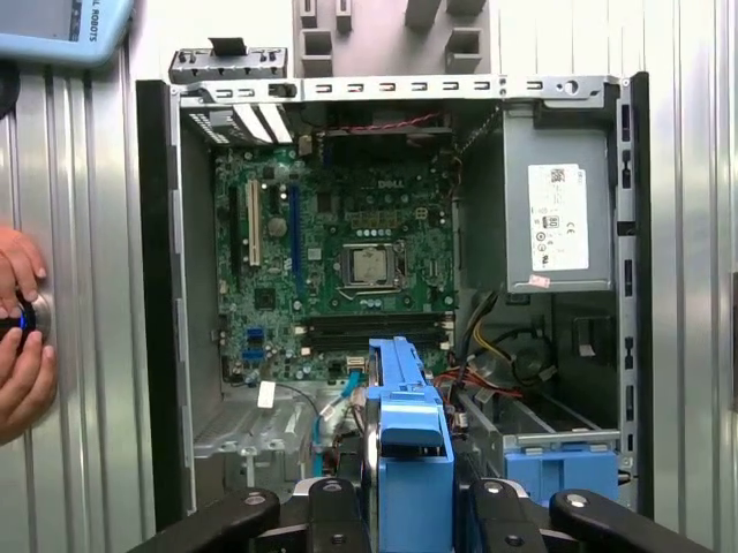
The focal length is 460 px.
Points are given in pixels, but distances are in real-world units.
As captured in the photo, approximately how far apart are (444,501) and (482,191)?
31.2 centimetres

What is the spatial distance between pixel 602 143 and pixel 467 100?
10.7 centimetres

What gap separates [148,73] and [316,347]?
34.1cm

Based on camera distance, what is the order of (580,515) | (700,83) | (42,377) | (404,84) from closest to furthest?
(580,515), (404,84), (42,377), (700,83)

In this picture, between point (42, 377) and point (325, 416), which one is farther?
point (42, 377)

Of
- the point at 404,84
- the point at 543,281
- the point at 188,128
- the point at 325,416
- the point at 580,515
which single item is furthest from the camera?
the point at 325,416

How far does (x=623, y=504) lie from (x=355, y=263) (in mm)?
305

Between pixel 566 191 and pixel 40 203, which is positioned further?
pixel 40 203

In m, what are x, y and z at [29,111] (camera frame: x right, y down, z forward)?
(-0.359, -0.181, 0.477)

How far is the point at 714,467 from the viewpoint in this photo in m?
0.508

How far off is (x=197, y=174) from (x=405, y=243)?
8.31 inches

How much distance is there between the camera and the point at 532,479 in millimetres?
327

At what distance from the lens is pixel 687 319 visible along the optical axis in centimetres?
50.1

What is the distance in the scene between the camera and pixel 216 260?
1.548 ft

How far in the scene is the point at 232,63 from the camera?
0.350m

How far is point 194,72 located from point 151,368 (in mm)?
225

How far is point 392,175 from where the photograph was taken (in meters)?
0.471

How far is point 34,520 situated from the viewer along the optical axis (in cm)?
48.5

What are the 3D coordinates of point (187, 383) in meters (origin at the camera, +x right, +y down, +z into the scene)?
(-0.128, 0.071, 0.321)

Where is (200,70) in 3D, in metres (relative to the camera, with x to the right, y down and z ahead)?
(-0.130, -0.163, 0.348)

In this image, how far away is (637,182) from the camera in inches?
12.75

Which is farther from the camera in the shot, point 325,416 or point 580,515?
point 325,416

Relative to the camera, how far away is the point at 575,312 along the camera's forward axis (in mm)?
438
